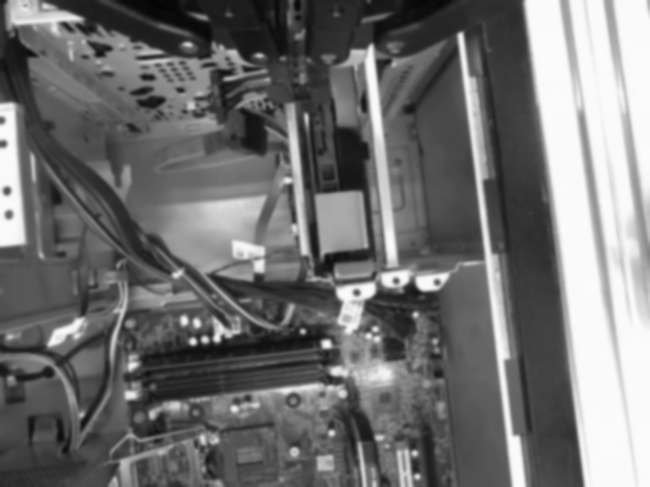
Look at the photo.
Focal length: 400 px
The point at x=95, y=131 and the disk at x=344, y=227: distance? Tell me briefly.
They're about 0.239 meters apart.
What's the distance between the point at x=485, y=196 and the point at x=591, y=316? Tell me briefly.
My estimate is 0.254 meters.
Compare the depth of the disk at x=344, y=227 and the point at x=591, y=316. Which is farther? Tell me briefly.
The point at x=591, y=316 sits farther back.
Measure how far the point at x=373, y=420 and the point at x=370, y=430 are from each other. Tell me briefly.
roughly 0.056 meters
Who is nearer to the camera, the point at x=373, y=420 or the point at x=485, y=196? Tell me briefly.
The point at x=485, y=196 sits closer.
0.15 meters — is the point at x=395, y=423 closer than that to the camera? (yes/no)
No
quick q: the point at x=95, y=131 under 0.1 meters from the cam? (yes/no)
No
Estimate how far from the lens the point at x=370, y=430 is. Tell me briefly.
Maybe 0.263 meters.
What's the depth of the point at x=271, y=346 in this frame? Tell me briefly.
Approximately 0.302 meters.
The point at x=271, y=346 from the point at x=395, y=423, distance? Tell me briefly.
Around 0.116 meters.
